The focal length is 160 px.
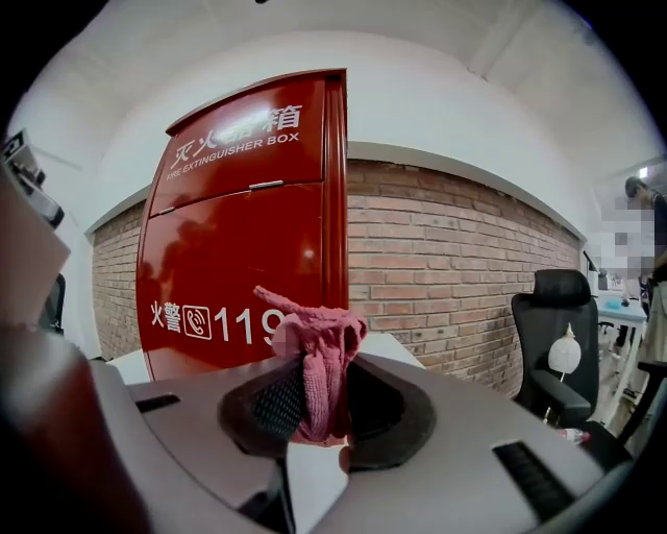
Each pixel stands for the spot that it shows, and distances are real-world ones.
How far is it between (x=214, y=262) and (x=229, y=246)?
25 mm

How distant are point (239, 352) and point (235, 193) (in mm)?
167

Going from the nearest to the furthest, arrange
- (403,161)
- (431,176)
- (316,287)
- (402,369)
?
(402,369), (316,287), (403,161), (431,176)

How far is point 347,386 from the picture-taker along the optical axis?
0.094m

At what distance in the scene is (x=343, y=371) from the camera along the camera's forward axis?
0.092 m

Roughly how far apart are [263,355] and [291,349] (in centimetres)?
6.3

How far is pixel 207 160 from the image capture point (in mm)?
149

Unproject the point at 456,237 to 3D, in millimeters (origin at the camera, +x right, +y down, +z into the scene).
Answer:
(559, -166, 582)

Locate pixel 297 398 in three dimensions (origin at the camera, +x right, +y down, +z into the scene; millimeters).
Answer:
(-21, 78, 83)

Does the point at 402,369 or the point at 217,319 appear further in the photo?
the point at 217,319

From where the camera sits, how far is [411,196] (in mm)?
586

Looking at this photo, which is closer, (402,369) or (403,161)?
(402,369)

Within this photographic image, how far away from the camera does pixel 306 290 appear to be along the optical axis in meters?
0.137

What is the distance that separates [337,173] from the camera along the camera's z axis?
5.44 inches

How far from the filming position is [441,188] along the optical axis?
1.919ft

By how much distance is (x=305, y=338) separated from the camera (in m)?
0.095

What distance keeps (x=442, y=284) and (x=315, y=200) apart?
65.9cm

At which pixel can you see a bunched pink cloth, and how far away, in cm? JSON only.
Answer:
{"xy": [317, 359], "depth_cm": 9.0}
